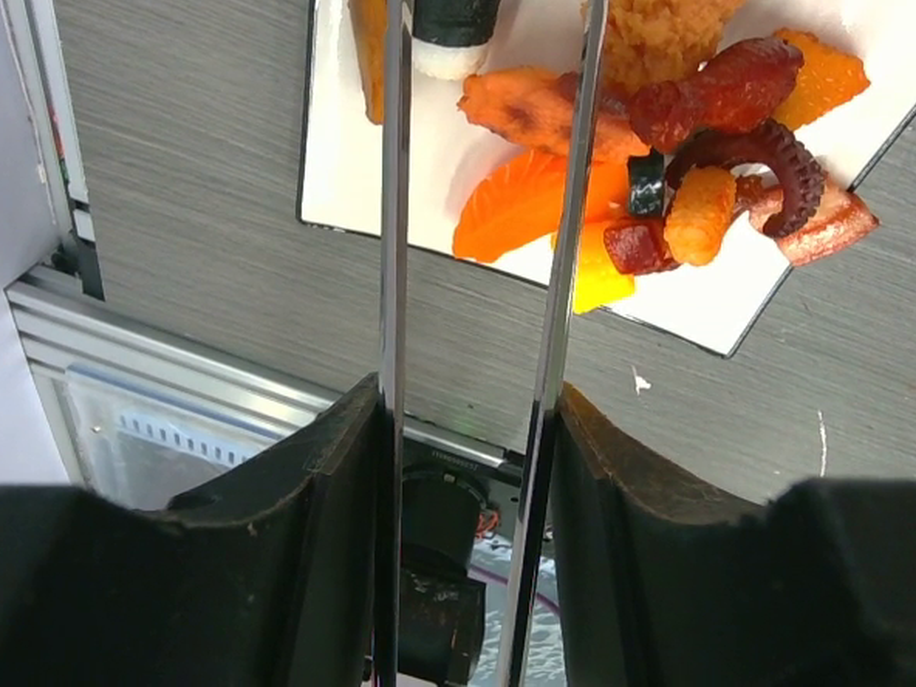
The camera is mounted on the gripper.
Question: In a left-right flipped copy of this image, is the gripper to the left or right of the food at column 698, row 215?
Answer: Right

Question: If grasping right here misses the food at column 698, row 215, was the gripper too far to the left or right in the camera view?
Answer: Left

